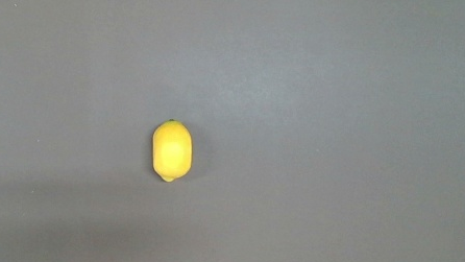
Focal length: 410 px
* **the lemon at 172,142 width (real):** 5 cm
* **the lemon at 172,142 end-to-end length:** 9 cm
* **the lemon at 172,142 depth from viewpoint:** 57 cm
